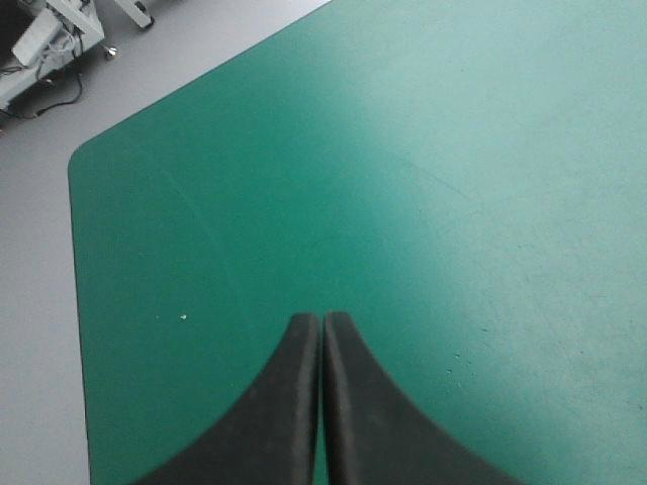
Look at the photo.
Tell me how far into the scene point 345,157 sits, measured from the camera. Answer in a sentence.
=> Its depth is about 0.509 m.
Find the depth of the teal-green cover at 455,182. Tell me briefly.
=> Roughly 0.455 m from the viewpoint.
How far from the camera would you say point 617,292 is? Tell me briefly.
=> 0.377 m from the camera.
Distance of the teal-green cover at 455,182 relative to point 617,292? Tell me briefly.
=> Somewhere around 0.154 m.
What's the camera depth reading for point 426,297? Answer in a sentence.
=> I'd estimate 0.427 m.
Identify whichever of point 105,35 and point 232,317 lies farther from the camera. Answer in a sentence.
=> That would be point 105,35.
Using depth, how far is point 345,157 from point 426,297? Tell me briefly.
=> 0.167 m
